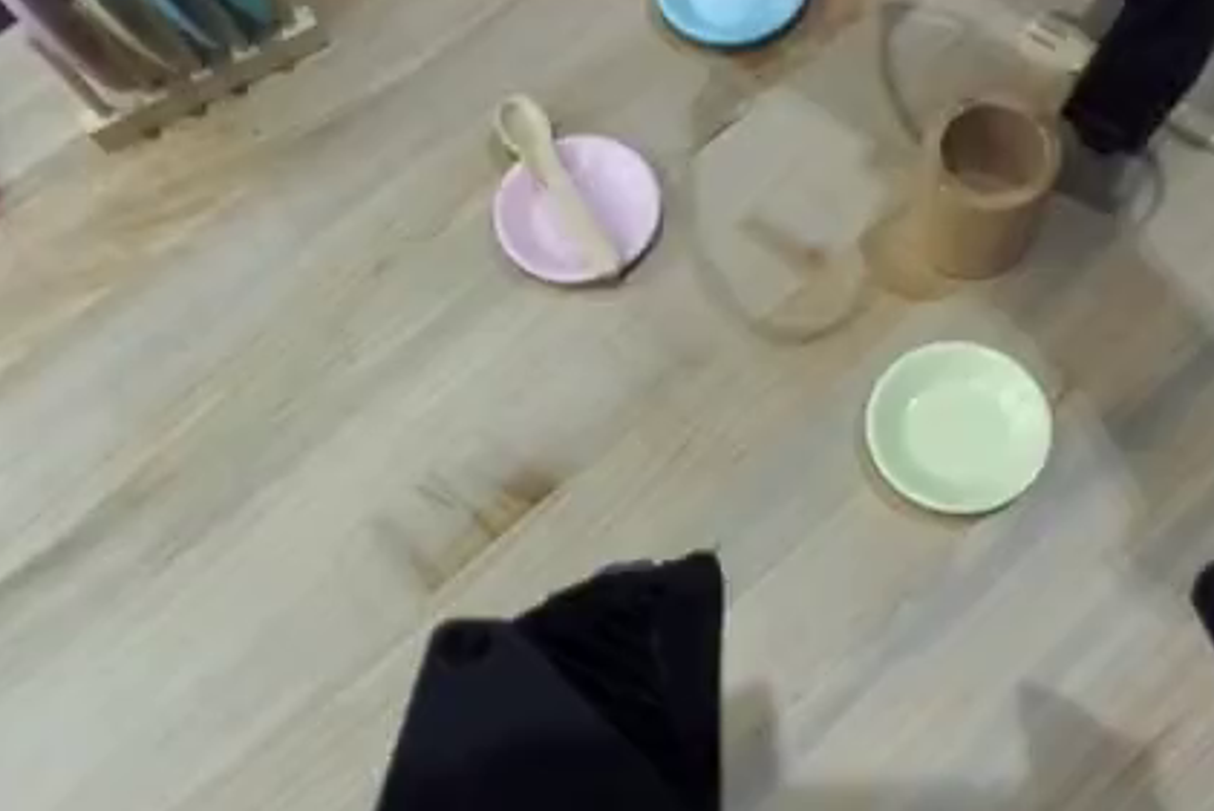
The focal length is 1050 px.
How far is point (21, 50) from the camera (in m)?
0.557
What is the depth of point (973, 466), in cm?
45.4
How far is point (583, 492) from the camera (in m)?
0.465
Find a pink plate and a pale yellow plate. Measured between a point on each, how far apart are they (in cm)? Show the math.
Pink plate: at (615, 220), depth ≈ 49.9 cm
Pale yellow plate: at (961, 431), depth ≈ 46.0 cm
Offset in the image plane ≈ 18.7 cm
Depth offset = 49.9 − 46.0 = 3.9 cm
Distance = √(offset in the image plane² + depth offset²) = √(18.7² + 3.9²) = 19.1 cm
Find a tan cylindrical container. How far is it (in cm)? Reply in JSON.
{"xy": [987, 183], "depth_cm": 47.8}
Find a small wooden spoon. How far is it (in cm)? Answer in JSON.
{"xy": [552, 180], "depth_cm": 50.3}
